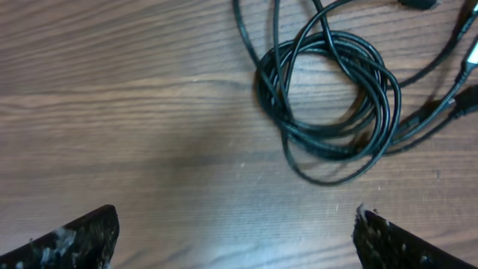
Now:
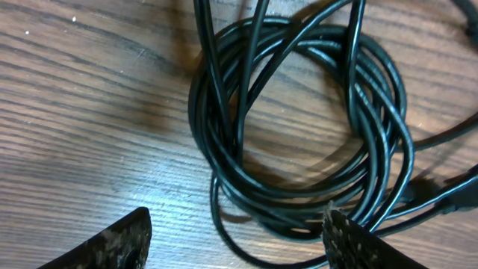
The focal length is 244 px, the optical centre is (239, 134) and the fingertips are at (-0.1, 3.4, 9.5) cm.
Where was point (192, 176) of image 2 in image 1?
[271, 144]
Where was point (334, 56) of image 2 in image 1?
[324, 47]
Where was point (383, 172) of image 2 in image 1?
[384, 103]
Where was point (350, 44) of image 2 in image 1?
[327, 38]
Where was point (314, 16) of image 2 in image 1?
[302, 33]
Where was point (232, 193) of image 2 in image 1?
[291, 133]
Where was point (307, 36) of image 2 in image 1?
[303, 44]
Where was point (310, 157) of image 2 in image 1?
[338, 111]
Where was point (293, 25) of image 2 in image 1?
[295, 42]
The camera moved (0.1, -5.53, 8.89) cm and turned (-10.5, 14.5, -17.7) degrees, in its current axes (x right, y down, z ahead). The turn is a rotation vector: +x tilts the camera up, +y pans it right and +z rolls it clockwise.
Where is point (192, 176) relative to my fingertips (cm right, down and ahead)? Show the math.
Same point in image 1: (271, 144)
Lens distortion: small
Corrected for the turn = (271, 144) rotated by (10.5, -14.5, 17.7) degrees = (212, 99)
Parallax in y = 99 - 176 = -77 px
Pixels from centre = 99 - 134 = -35 px
Depth = (focal length · move down - pixels from centre · move ahead) / parallax = (244 · (-5.53) - (-35) · 8.89) / (-77) = (-1349.32 - (-311.15)) / (-77) = -1038.17 / (-77) = 13.5 cm
Right of the camera = (x - centre x) · depth / focal length = (192 - 239) · 13.5 / 244 = -2.6 cm
Down from the camera = (y - centre y) · depth / focal length = (176 - 134) · 13.5 / 244 = 2.3 cm
From the fingertips = (right, down, depth) - fingertips = (-2.6, 2.3, 13.5) - (-0.1, 3.4, 9.5) = (-2.5, -1.1, 4.0) cm
Between the fingers? no
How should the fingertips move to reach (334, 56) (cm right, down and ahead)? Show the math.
Same point in image 1: (324, 47)
Lens distortion: small
Corrected for the turn = (324, 47) rotated by (10.5, -14.5, 17.7) degrees = (292, 23)
Parallax in x = 292 - 334 = -42 px
Pixels from centre = 292 - 239 = 53 px
Depth = (focal length · move right - pixels from centre · move ahead) / parallax = (244 · 0.1 - 53 · 8.89) / (-42) = (24.4 - 471.17) / (-42) = -446.77 / (-42) = 10.6 cm
Right of the camera = (x - centre x) · depth / focal length = (334 - 239) · 10.6 / 244 = 4.1 cm
Down from the camera = (y - centre y) · depth / focal length = (56 - 134) · 10.6 / 244 = -3.4 cm
From the fingertips = (right, down, depth) - fingertips = (4.1, -3.4, 10.6) - (-0.1, 3.4, 9.5) = (4.2, -6.8, 1.1) cm
Between the fingers? no
